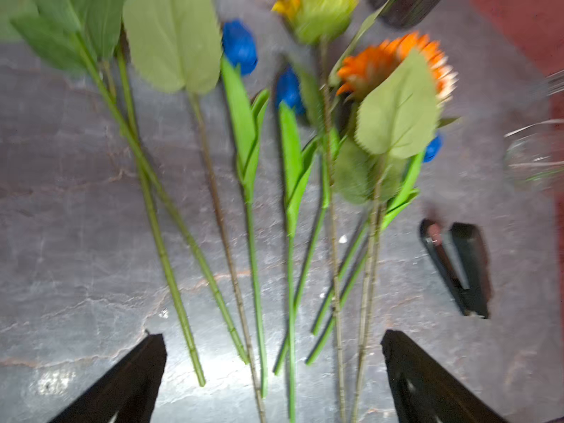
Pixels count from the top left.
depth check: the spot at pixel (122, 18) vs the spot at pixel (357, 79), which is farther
the spot at pixel (357, 79)
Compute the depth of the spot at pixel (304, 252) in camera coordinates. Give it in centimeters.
25 cm
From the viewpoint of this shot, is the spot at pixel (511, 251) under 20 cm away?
no
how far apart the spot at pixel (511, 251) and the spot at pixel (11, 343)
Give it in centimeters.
67 cm
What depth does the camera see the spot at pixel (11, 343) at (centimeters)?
15 cm
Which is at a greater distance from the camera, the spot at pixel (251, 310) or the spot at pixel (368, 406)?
the spot at pixel (368, 406)
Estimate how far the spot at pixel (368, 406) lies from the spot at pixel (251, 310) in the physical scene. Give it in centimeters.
18 cm
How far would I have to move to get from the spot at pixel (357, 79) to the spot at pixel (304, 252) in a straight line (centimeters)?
17 cm
